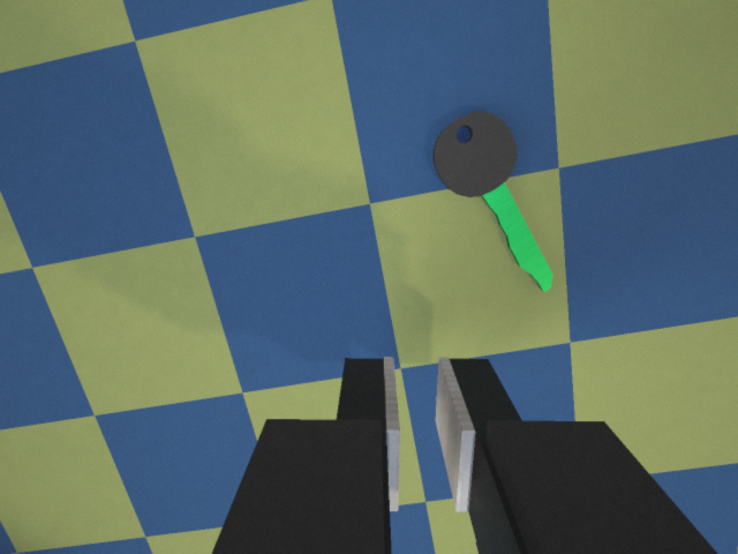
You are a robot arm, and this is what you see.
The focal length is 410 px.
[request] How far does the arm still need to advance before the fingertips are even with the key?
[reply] 0.014 m
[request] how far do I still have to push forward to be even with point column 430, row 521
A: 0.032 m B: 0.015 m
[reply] B: 0.015 m
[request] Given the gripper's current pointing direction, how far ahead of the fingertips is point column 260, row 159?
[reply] 0.018 m
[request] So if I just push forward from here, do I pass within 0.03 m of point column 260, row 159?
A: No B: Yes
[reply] A: No
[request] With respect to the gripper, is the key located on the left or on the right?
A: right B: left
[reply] A: right
